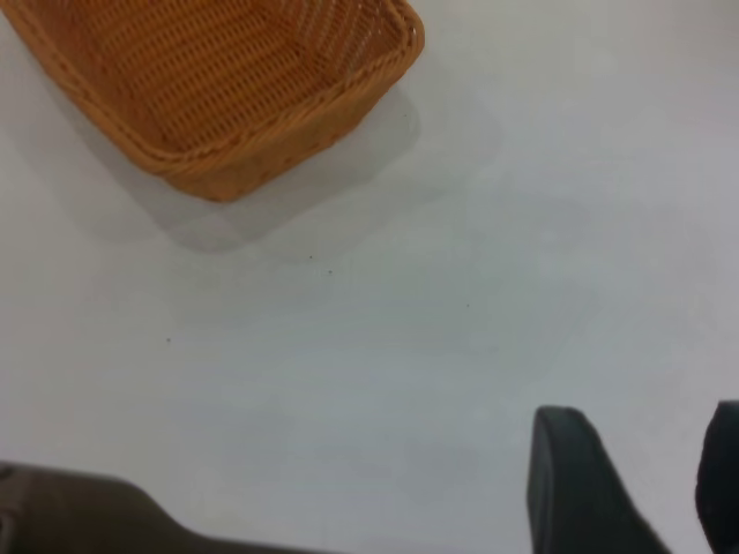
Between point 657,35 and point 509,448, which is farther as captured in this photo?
point 657,35

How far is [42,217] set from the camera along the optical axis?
0.48m

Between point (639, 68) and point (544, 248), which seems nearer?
point (544, 248)

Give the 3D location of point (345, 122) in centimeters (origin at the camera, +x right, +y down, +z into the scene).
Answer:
(-1.2, -10.6, 46.4)

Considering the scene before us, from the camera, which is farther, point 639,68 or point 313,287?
point 639,68

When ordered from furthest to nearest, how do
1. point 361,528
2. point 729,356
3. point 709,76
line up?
point 709,76
point 729,356
point 361,528

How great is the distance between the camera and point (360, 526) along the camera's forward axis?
1.308 ft

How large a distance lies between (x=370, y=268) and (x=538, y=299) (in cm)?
11.3

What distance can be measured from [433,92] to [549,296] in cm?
18.1

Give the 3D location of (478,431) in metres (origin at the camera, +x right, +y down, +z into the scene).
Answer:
(0.069, 0.089, 0.423)

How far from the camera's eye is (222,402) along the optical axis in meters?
0.43

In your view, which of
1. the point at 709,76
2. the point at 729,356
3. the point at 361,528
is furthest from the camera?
the point at 709,76

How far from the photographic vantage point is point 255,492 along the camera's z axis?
0.41m

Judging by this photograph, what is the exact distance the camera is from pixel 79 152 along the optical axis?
0.50 metres

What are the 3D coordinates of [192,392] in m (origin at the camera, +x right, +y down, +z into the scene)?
(-0.104, 0.067, 0.429)

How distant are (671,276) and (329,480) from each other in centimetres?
26.2

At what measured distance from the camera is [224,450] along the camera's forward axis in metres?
0.41

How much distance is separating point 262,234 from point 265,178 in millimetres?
38

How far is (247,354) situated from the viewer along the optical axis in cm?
44.0

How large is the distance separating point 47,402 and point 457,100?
349 millimetres

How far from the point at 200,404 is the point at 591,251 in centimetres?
27.5

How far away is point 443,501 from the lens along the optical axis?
406mm

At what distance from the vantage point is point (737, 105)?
534 mm
